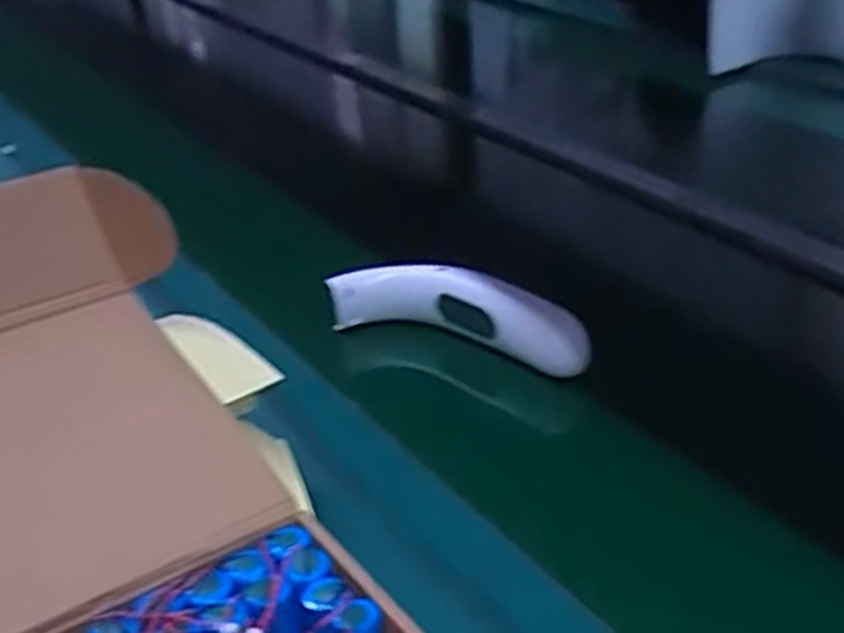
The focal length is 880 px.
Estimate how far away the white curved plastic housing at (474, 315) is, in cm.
63.9
